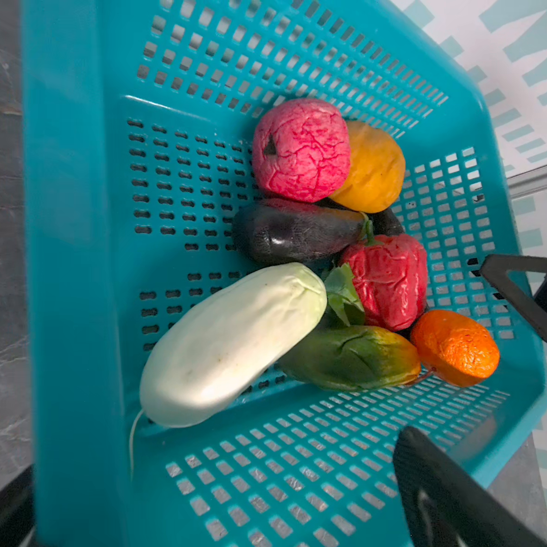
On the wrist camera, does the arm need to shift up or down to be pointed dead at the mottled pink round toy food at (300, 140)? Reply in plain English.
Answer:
It's up.
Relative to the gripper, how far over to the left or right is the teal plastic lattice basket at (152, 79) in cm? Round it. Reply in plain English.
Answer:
About 5 centimetres left.
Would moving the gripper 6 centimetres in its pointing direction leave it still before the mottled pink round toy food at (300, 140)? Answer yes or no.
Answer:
yes
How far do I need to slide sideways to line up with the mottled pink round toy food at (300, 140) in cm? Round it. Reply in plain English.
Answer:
4 centimetres right or so.
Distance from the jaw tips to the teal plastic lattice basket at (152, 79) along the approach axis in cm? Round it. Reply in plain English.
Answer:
About 15 centimetres.
